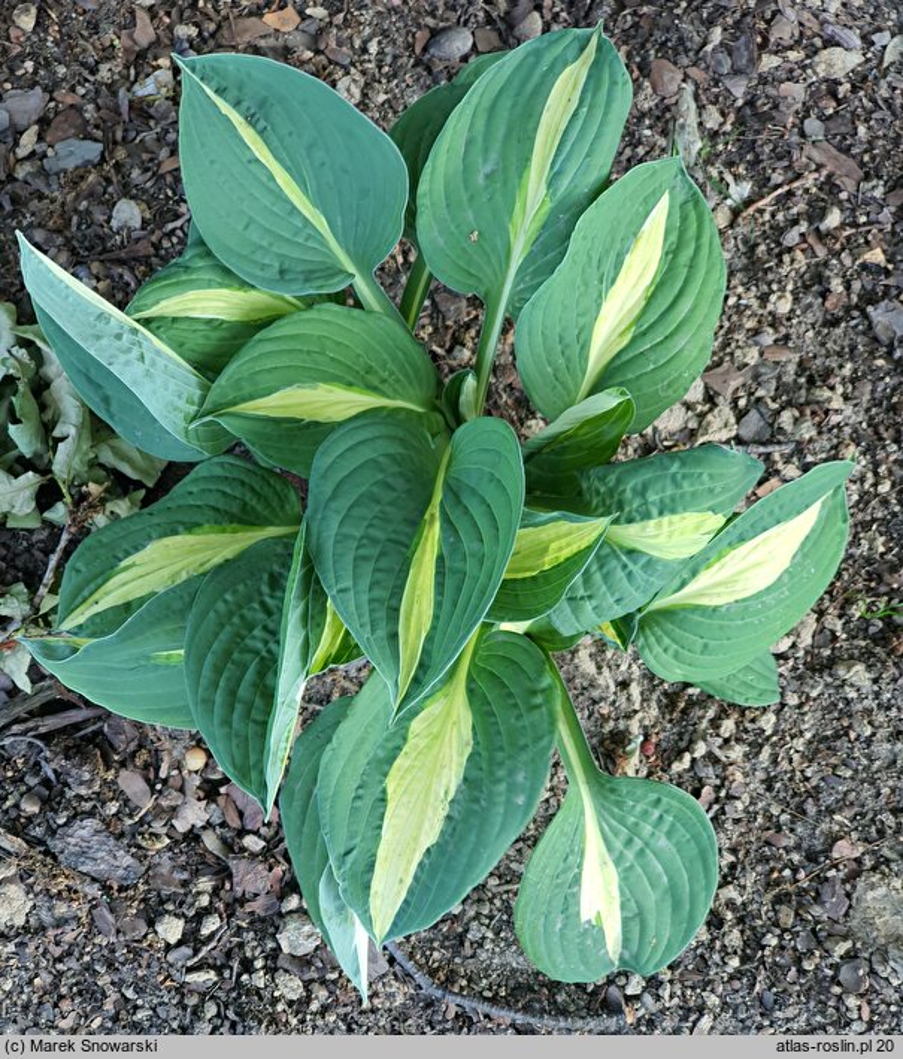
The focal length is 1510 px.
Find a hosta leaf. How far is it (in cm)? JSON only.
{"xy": [435, 784], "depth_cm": 65.3}
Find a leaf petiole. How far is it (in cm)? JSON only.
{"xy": [415, 292], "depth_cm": 74.0}
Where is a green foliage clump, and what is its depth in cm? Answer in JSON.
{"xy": [433, 493], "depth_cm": 63.6}
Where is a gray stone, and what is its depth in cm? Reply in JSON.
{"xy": [94, 853], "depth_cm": 80.0}
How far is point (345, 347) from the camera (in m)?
0.668
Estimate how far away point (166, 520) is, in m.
0.689
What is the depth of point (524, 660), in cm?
68.3
